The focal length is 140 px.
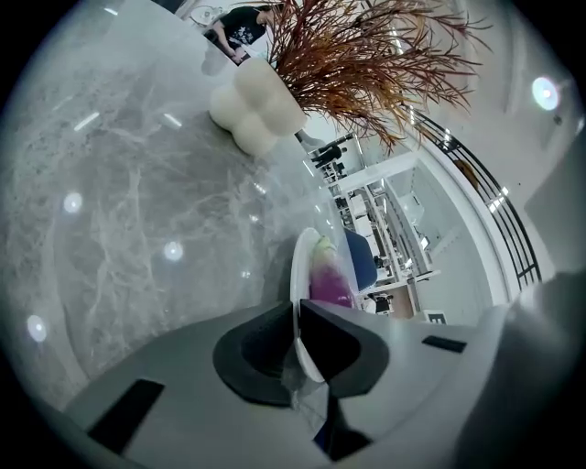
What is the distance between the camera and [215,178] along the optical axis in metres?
0.108

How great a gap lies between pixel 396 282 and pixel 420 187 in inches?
114.06

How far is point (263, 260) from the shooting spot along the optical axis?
12.9cm

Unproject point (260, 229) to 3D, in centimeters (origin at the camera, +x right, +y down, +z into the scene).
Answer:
(-3.6, -0.4, 14.0)

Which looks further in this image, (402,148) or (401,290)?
(401,290)

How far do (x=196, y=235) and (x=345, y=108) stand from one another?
18.0 cm

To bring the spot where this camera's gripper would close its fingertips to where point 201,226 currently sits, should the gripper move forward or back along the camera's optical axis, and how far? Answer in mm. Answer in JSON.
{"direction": "back", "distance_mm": 23}

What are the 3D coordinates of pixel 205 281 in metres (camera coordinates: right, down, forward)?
(-0.058, 0.031, 0.077)

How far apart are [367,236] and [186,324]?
2647 mm

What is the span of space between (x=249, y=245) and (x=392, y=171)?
3.213m

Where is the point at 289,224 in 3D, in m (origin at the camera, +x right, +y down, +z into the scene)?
(-0.008, -0.012, 0.197)

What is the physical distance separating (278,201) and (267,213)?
0.131ft

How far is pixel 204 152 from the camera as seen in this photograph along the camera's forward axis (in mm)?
102

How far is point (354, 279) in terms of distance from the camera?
0.521 m

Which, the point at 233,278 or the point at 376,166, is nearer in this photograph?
the point at 233,278

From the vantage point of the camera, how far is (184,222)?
0.076 m

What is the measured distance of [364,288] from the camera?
0.541 m

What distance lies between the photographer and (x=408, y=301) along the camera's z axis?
4490mm

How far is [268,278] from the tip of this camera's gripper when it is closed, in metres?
0.039

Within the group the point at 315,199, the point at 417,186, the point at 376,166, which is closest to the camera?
the point at 315,199

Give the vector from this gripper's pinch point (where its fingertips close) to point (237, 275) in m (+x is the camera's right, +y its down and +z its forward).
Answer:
(-0.053, -0.021, -0.010)

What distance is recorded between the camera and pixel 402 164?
2179mm

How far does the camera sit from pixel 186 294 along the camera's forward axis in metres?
0.064

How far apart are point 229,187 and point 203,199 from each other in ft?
0.105

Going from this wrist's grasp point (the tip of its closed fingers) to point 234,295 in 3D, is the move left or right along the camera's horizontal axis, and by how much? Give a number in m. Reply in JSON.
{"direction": "left", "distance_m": 0.053}

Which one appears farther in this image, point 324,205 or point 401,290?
point 401,290

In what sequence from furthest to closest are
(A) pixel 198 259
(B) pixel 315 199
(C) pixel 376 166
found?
(C) pixel 376 166 > (B) pixel 315 199 > (A) pixel 198 259
